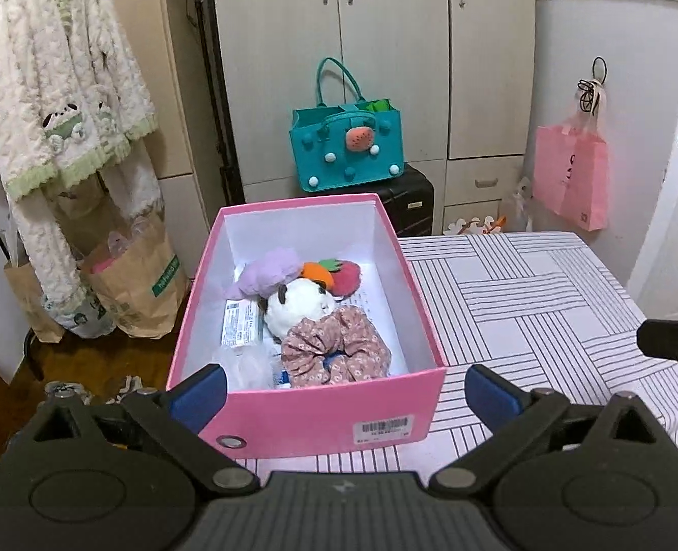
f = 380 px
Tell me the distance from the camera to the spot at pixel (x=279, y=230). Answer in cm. 48.6
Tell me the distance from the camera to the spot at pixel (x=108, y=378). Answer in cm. 116.7
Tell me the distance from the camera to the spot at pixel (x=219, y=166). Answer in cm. 135.6
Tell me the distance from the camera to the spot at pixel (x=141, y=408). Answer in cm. 8.2
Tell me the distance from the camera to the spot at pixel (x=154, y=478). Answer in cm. 5.4
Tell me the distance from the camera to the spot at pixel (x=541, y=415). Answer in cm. 7.7
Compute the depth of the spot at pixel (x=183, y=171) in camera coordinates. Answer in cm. 119.1
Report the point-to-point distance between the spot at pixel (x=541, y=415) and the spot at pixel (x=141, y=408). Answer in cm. 9.9
